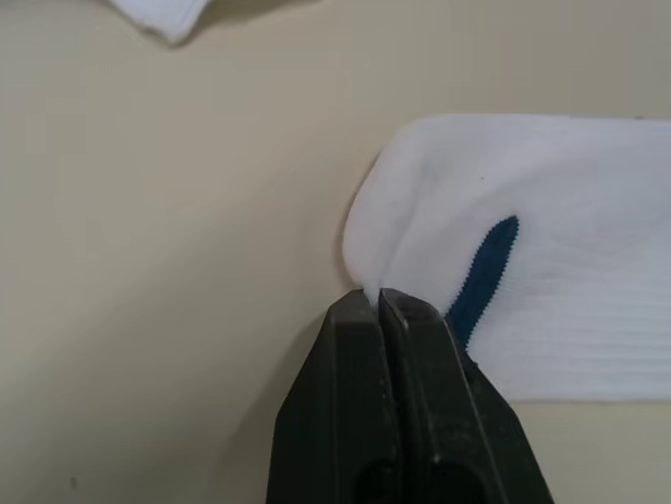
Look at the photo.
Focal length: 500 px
Question: What is the depth value of point (621, 407), in cm?
Answer: Maybe 10.5 centimetres.

Question: Which has the lower depth value, point (220, 436) or point (457, 385)?
Answer: Point (457, 385) is the nearer one.

Question: What is the distance between the camera and point (254, 394), in cm?
Answer: Roughly 10.4 centimetres from the viewpoint.

Question: Which lies at a shorter distance from the camera: point (415, 231) or point (308, 372)?
Answer: point (308, 372)

Question: What's the camera depth reading for point (569, 394), in cm?
Answer: Its depth is about 10.0 centimetres.

Question: Estimate how far point (457, 385) lies from point (254, 394) in the physical scene. Report lengths in cm.
Answer: Looks like 5.3 centimetres.

